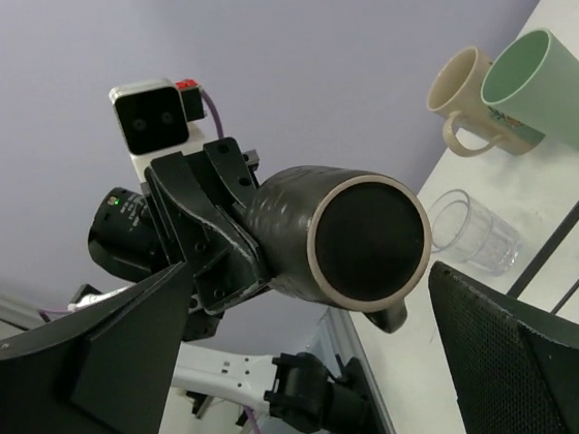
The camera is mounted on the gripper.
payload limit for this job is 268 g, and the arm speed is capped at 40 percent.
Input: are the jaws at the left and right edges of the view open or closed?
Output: open, spread wide apart
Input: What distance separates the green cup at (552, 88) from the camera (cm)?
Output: I'd estimate 37.2 cm.
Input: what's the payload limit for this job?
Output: 268 g
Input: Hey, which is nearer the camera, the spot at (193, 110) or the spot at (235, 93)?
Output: The spot at (193, 110), by the look of it.
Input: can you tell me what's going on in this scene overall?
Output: a robot arm is holding up a black mug in front of the camera, with its mouth facing this way. a beige mug, a green cup and a clear glass are on a white surface to the right. the camera view looks tilted, with a plain pale wall or floor-like backdrop behind the arm.
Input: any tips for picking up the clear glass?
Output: grip it gently and evenly around the sides, since it could crack or slip if squeezed too hard.
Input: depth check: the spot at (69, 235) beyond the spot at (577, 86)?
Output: Yes
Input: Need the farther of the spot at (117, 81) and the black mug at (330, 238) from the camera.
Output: The spot at (117, 81) is the more distant one.
